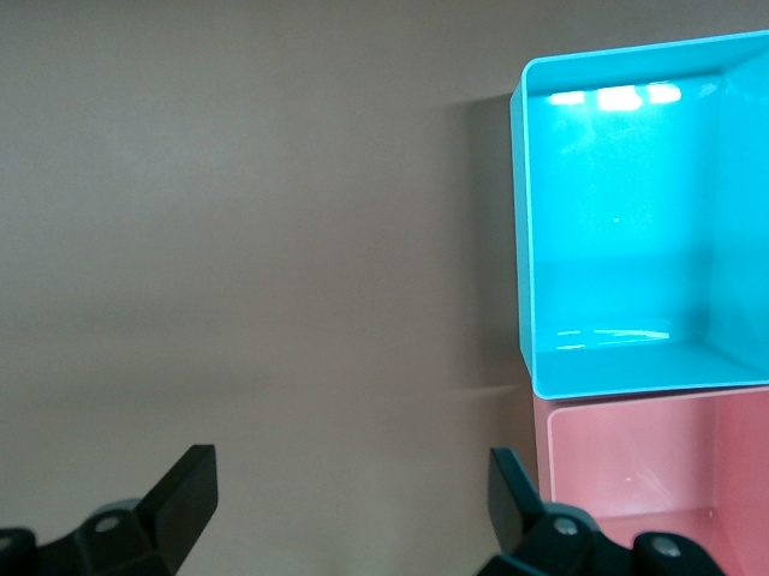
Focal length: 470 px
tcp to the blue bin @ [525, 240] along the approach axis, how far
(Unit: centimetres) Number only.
29.6
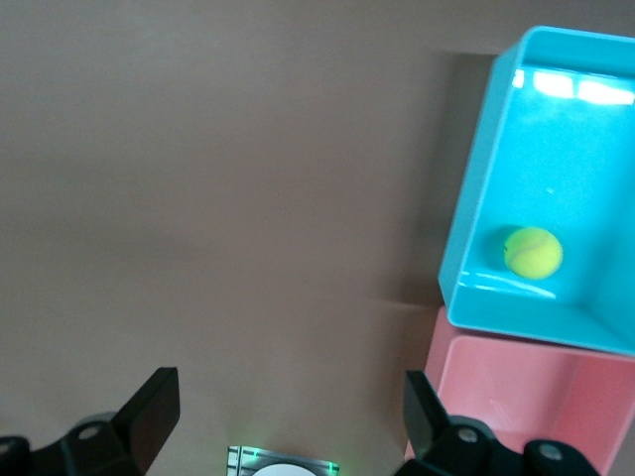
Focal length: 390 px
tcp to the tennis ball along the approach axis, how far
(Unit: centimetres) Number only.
30.2
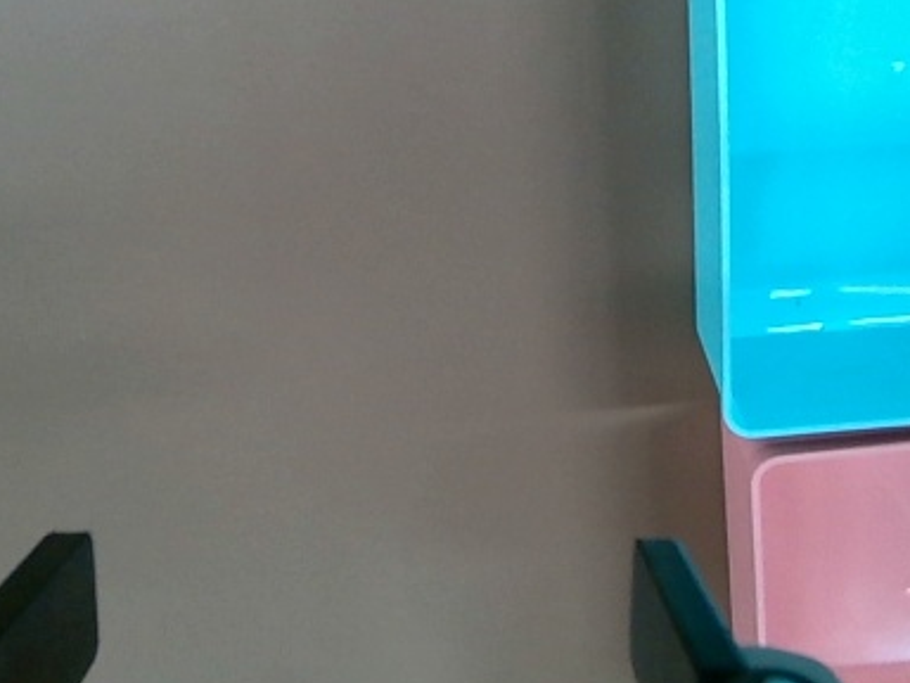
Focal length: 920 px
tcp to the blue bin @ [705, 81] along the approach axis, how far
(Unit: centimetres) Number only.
29.3
